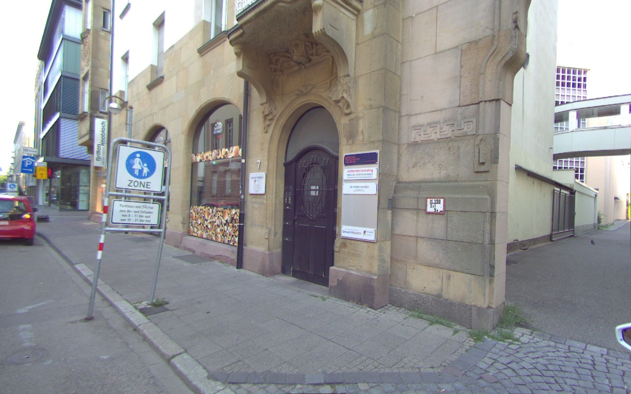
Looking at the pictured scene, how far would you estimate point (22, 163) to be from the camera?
16.7 meters

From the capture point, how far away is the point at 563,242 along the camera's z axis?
11864mm

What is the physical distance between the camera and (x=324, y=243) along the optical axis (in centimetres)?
539

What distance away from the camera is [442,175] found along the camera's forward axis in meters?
4.09

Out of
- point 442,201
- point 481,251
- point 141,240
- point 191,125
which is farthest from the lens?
point 141,240

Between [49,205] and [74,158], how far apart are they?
7831 millimetres

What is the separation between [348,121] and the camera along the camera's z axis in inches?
186

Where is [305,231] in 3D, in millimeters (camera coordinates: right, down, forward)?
(-220, 535, 5663)

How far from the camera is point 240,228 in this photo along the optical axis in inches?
259

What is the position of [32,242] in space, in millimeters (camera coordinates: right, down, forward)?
(-9041, 1317, 10241)

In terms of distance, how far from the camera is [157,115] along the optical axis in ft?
34.2

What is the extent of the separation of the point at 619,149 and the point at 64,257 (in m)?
24.6

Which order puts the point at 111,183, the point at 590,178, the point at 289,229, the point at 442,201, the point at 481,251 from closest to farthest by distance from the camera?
the point at 481,251
the point at 442,201
the point at 111,183
the point at 289,229
the point at 590,178

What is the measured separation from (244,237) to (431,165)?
158 inches

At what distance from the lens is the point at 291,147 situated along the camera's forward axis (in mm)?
6503

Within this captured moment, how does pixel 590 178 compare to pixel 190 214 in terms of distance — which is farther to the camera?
pixel 590 178

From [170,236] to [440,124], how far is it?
26.5 feet

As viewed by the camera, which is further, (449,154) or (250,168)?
(250,168)

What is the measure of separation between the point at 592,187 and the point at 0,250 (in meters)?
35.5

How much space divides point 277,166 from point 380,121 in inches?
98.6

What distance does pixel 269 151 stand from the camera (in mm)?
6154

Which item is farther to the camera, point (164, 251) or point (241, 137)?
point (164, 251)

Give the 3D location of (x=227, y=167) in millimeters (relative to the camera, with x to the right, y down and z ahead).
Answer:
(-2330, -775, 8330)
